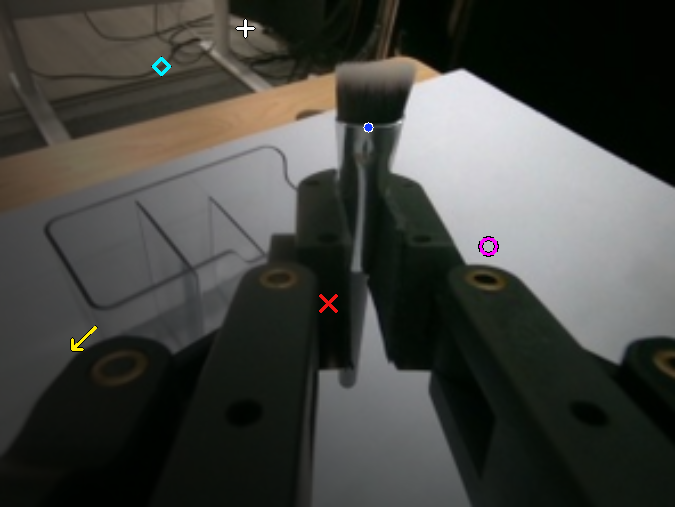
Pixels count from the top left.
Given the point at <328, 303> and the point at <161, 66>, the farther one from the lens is the point at <161, 66>.
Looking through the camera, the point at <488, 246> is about 0.39 meters away.
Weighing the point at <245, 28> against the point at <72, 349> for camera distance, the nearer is the point at <72, 349>.
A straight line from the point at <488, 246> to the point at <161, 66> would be 1.88 meters long.
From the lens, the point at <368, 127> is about 0.09 meters away.
